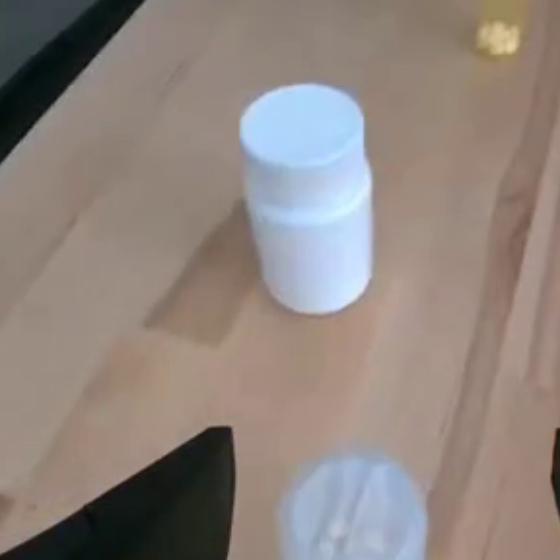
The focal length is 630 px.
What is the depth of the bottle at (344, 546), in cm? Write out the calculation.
Real span: about 3.0 cm
Endpoints: (280, 546), (424, 546)
Span in pixels = 424 - 280 = 144 px
Distance from the camera = focal length * real span / span in pixels = 630 * 3.0 / 144 = 13.1 cm
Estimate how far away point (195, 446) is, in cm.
9.7
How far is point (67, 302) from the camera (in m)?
0.23
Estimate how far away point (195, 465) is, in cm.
8.8
